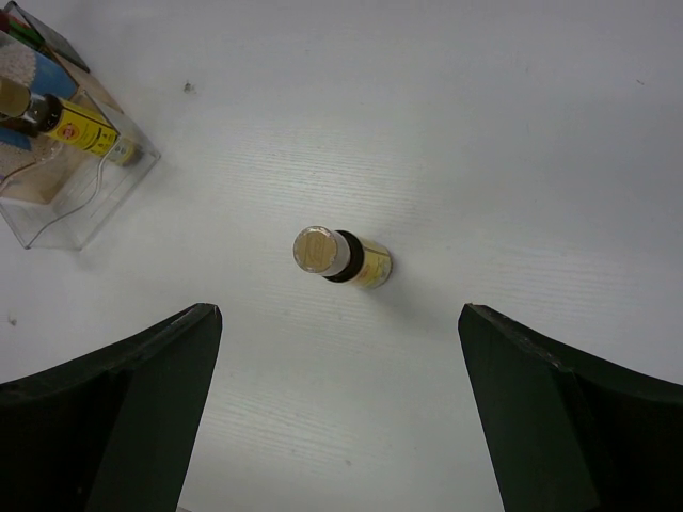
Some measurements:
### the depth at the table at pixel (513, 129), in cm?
36.1 centimetres

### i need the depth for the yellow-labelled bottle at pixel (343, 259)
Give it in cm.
25.1 centimetres

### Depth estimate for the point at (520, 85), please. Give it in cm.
36.3 centimetres

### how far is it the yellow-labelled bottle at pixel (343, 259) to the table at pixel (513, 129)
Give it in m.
0.216 metres

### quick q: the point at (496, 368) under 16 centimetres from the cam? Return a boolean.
True

